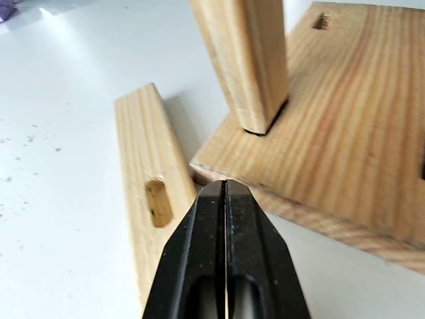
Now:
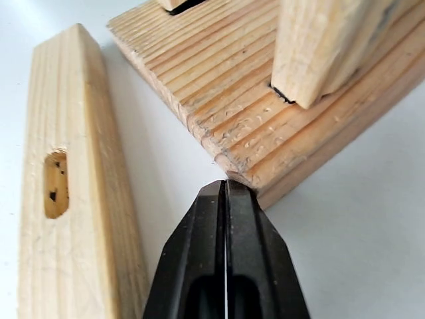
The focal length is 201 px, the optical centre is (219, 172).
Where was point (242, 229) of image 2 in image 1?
on the gripper
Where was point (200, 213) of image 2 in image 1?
on the gripper
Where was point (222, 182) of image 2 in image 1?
on the gripper
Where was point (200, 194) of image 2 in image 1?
on the gripper
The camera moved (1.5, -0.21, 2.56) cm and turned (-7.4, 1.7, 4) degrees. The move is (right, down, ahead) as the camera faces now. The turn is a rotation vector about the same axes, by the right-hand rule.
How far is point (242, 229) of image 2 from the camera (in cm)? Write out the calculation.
In image 1: it moves with the camera, so can't triangulate
Estimated depth ≈ 6.3 cm
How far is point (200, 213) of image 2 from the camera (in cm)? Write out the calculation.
In image 1: it moves with the camera, so can't triangulate
Estimated depth ≈ 6.9 cm
